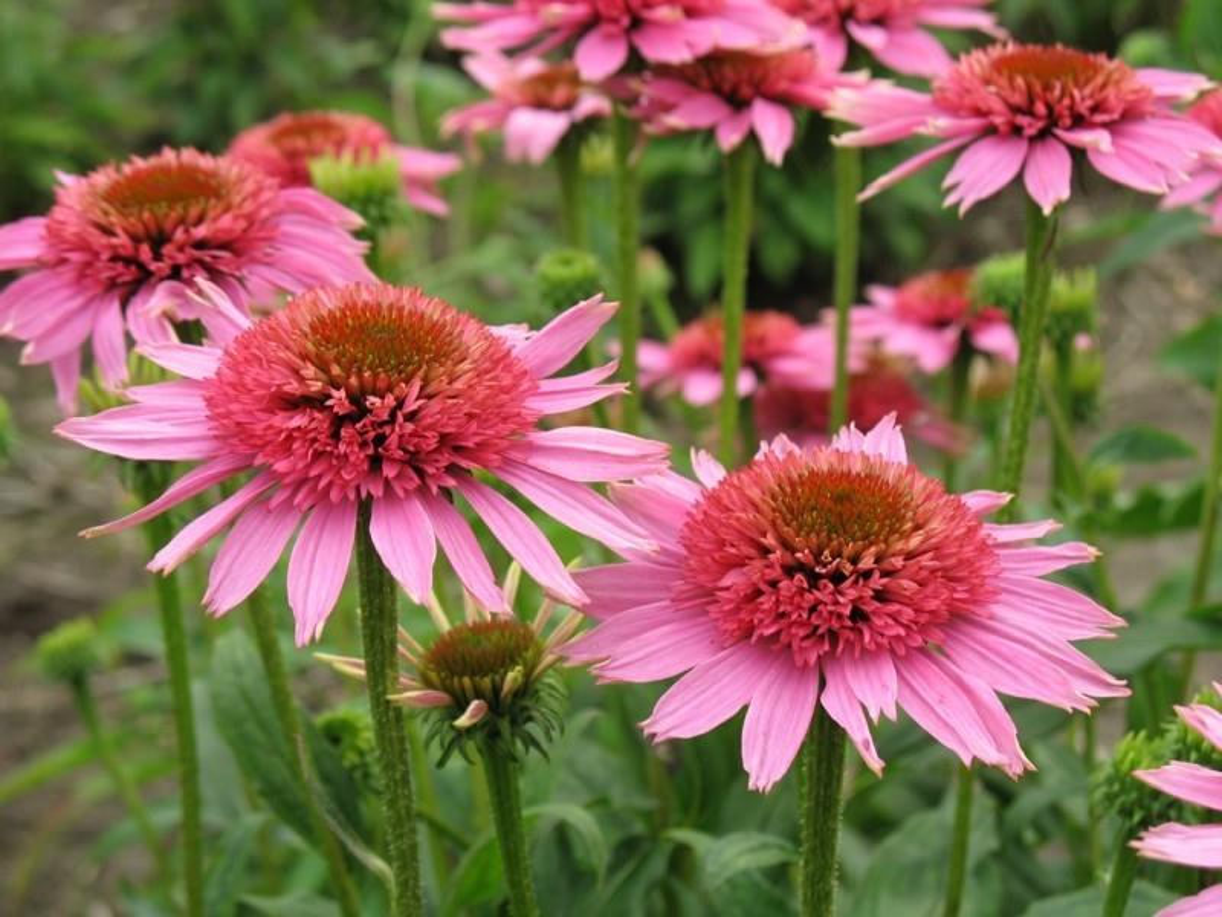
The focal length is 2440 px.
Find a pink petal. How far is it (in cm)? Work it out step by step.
Location: (320, 566)
Edges: (300, 645), (341, 500)
Size in the image = sqrt((341 - 300)^2 + (645 - 500)^2) = 151 px
Real size ≈ 2.2 cm
Depth = focal length * real size / size in the image = 2440 * 2.2 / 151 = 35.5 cm
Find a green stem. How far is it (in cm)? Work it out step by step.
Location: (627, 259)
Edges: (623, 112), (633, 430)
Size in the image = sqrt((633 - 623)^2 + (430 - 112)^2) = 318 px
Real size ≈ 6.6 cm
Depth = focal length * real size / size in the image = 2440 * 6.6 / 318 = 50.6 cm
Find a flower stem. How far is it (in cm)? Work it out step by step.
Location: (735, 285)
Edges: (726, 465), (741, 144)
Size in the image = sqrt((741 - 726)^2 + (465 - 144)^2) = 321 px
Real size ≈ 6.6 cm
Depth = focal length * real size / size in the image = 2440 * 6.6 / 321 = 50.2 cm
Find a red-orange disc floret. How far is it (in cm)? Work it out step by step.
Location: (370, 395)
Edges: (205, 395), (532, 392)
Size in the image = sqrt((532 - 205)^2 + (395 - 392)^2) = 327 px
Real size ≈ 4.8 cm
Depth = focal length * real size / size in the image = 2440 * 4.8 / 327 = 35.8 cm
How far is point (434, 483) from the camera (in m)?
0.36
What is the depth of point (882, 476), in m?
0.37
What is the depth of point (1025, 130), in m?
0.43
